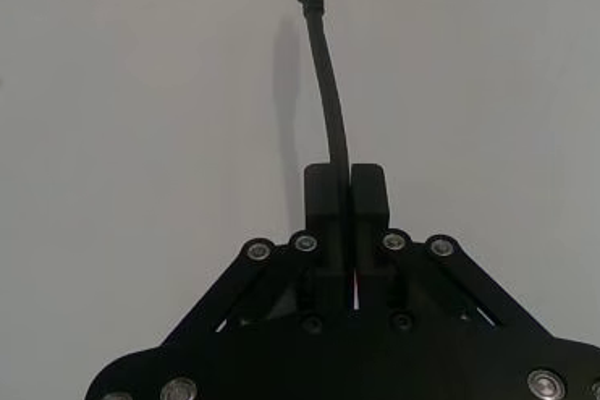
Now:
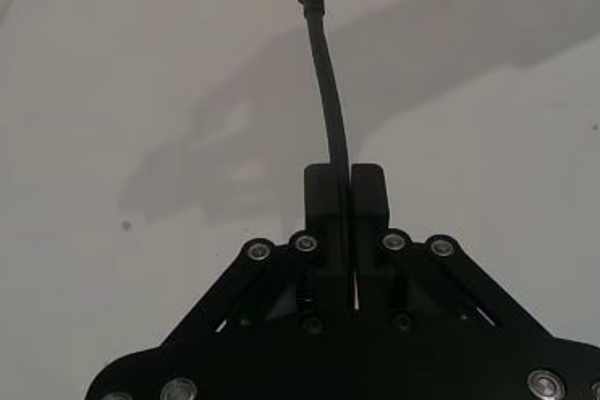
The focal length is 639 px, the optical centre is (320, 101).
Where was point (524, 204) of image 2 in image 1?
[408, 58]
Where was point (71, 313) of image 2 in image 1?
out of view
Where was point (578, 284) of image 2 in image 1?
[452, 131]
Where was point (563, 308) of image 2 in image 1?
[435, 153]
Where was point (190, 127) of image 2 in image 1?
out of view
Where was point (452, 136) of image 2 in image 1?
out of view
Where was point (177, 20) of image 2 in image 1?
out of view
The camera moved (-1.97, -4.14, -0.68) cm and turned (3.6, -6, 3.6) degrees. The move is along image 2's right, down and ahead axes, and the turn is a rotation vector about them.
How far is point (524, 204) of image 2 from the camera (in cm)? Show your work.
Same point in image 1: (408, 58)
Lens distortion: small
Corrected for the turn = (408, 58) rotated by (-3.6, 6, -3.6) degrees = (475, 90)
Disparity in y = 90 − 204 = -114 px
Pixels from centre = 90 − 101 = -11 px
Depth = (focal length × move down − pixels from centre × move ahead) ÷ disparity = (639 × (-4.14) − (-11) × (-0.68)) ÷ (-114) = (-2645.46 − 7.48) ÷ (-114) = -2652.94 ÷ (-114) = 23.3 cm
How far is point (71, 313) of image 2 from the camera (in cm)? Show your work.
Same point in image 1: out of view, so can't triangulate
Depth by eye ≈ 26.8 cm
